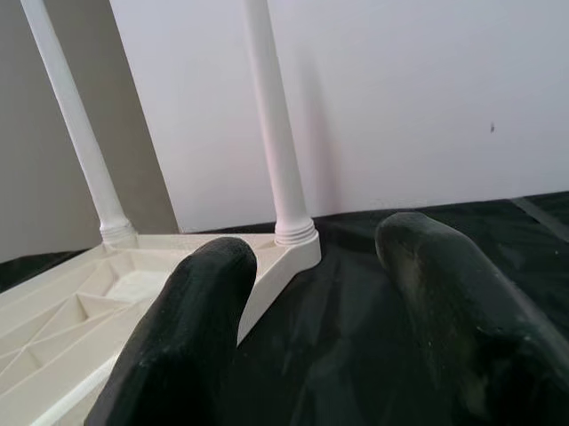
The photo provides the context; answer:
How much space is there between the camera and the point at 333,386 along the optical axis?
0.254 metres

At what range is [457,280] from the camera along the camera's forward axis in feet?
0.211

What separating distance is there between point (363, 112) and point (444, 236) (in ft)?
1.516

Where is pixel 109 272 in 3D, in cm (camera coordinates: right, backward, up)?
(-24.1, -49.5, -8.7)

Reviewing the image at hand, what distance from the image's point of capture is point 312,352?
0.292m

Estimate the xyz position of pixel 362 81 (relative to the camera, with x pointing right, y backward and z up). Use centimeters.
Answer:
(10.7, -50.3, 17.8)

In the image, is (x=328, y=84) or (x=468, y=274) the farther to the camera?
(x=328, y=84)

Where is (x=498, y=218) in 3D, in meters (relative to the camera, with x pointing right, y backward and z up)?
(0.268, -0.453, -0.013)

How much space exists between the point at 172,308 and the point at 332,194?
495 mm

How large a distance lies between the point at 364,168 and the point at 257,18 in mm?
251

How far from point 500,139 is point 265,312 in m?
0.371

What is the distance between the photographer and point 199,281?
7.1 cm

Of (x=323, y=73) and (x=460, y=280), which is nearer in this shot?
(x=460, y=280)

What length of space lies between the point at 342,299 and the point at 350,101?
287 millimetres

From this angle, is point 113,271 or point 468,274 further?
point 113,271

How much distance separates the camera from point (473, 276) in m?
0.064

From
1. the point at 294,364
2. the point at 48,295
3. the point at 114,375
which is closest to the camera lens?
the point at 114,375

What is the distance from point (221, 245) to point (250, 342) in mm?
248

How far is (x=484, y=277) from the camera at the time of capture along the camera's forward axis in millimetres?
64

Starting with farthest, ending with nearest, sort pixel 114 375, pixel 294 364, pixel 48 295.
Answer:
pixel 48 295 → pixel 294 364 → pixel 114 375

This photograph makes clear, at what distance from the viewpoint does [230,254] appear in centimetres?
8.5

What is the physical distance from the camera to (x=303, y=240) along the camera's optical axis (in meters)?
0.445

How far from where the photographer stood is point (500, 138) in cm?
46.5
